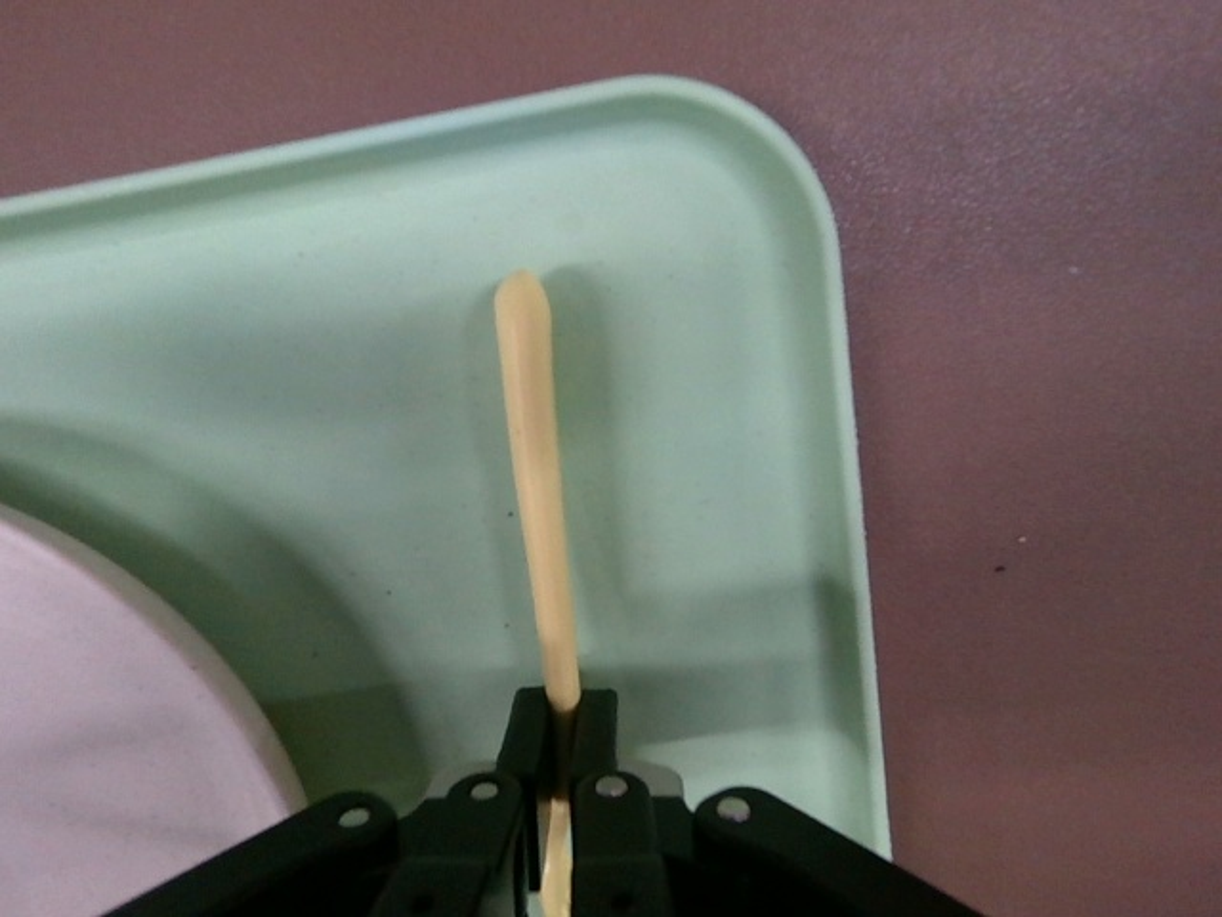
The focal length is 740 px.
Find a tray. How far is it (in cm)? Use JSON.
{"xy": [252, 383], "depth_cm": 15.1}
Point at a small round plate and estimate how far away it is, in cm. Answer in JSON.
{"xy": [142, 763], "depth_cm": 17.4}
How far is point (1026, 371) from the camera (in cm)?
14.5
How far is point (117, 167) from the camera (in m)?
0.145
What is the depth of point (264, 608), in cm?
16.4
